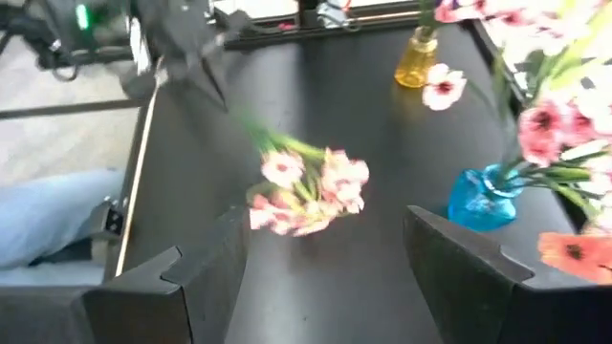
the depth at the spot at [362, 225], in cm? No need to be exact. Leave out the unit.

50

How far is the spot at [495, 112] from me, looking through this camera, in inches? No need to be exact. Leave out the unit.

23

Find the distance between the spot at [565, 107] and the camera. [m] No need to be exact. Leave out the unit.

0.18

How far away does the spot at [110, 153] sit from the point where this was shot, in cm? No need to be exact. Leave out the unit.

170

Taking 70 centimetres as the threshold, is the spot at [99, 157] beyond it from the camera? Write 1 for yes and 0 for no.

1

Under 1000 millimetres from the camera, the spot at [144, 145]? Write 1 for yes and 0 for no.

1

